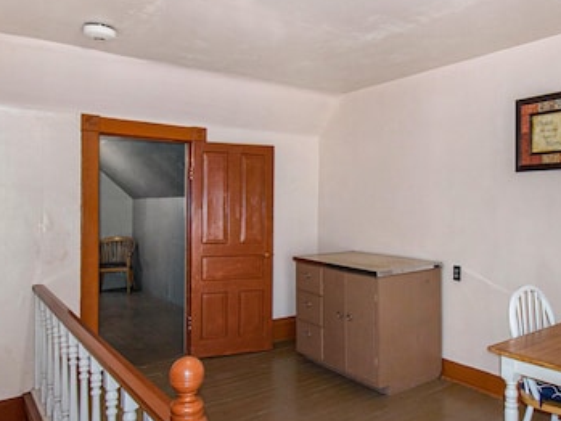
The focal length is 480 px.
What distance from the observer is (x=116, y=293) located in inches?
339

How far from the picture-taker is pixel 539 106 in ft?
10.00

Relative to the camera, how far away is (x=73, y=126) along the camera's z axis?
4.30m

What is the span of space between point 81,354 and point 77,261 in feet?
6.45

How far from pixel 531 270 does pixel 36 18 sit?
351 centimetres

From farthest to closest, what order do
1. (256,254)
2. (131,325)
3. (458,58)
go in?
(131,325), (256,254), (458,58)

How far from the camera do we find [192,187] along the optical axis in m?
4.78

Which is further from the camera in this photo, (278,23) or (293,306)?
(293,306)

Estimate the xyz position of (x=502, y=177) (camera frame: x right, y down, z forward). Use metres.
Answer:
(1.62, -0.24, 3.31)

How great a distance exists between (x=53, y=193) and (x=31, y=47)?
114 cm

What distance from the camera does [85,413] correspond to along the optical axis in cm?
232

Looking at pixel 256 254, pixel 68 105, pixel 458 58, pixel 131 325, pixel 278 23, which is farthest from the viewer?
pixel 131 325

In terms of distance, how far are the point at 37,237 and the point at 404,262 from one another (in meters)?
2.89

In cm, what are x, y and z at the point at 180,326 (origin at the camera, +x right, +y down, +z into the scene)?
(-114, 139, 606)

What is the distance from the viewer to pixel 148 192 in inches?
317

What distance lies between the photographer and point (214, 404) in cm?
362

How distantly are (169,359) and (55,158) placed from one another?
203 cm

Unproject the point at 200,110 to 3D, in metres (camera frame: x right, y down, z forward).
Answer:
(-0.69, -0.91, 4.63)

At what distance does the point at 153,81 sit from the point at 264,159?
133cm

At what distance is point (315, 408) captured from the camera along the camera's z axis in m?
3.41

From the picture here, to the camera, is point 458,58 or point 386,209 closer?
point 458,58

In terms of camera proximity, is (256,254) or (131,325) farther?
(131,325)

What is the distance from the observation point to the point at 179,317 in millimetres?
6605
